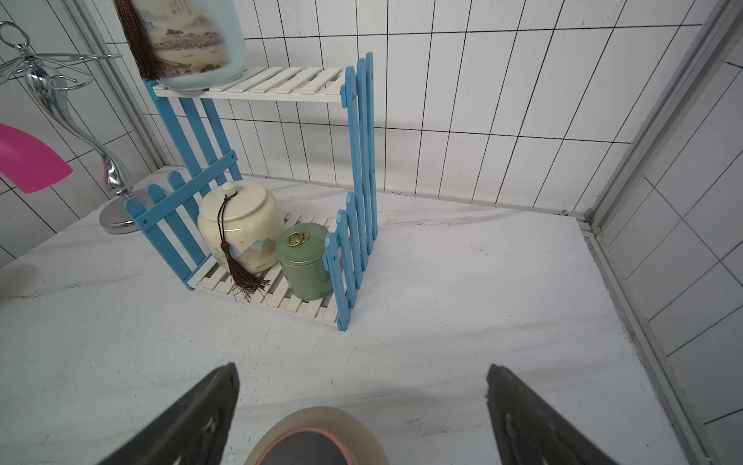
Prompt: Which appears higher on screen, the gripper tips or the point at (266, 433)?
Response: the gripper tips

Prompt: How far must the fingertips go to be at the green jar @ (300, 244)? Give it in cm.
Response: 28.0cm

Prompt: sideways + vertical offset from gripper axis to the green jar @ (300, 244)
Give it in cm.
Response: left by 8.8cm, down by 8.5cm

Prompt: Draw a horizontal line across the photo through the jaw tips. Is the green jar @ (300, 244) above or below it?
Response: above

